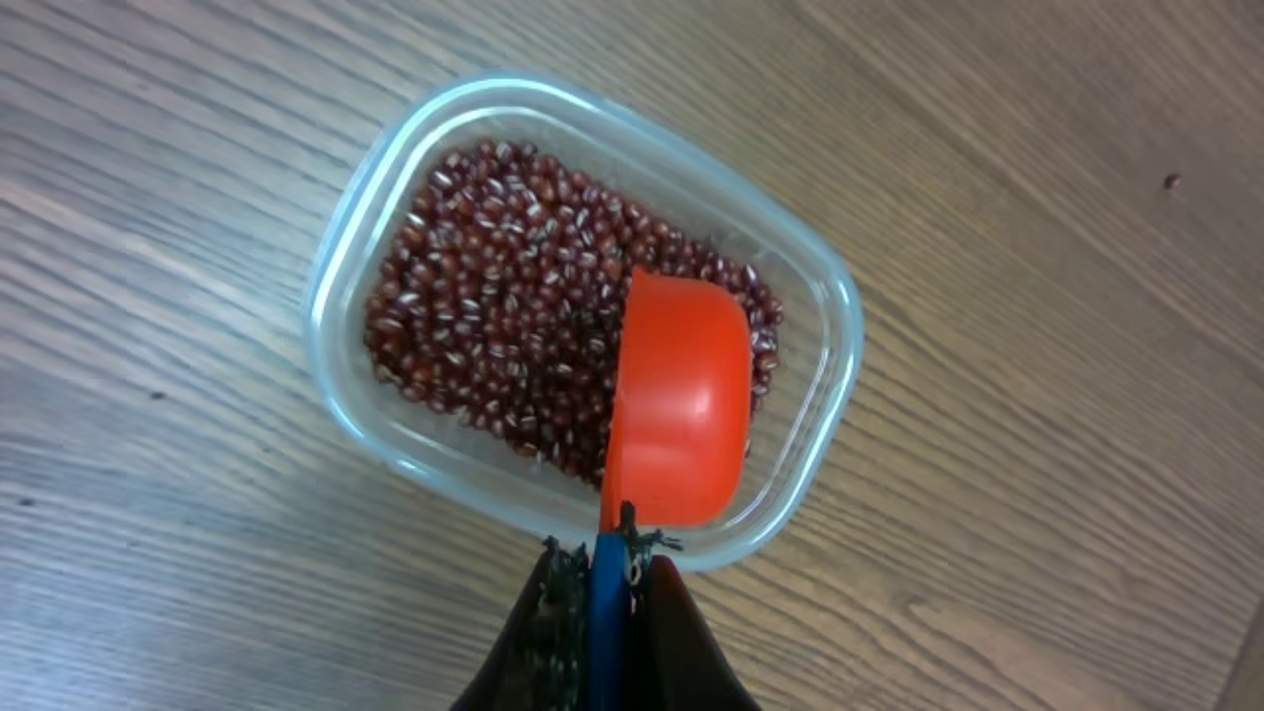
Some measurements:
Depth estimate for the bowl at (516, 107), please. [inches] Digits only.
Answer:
6.9
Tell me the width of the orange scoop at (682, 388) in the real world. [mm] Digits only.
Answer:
28
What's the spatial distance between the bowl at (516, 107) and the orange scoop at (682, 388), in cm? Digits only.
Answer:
9.7
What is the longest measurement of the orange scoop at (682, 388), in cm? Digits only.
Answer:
5.4
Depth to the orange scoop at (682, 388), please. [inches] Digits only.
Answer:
5.0
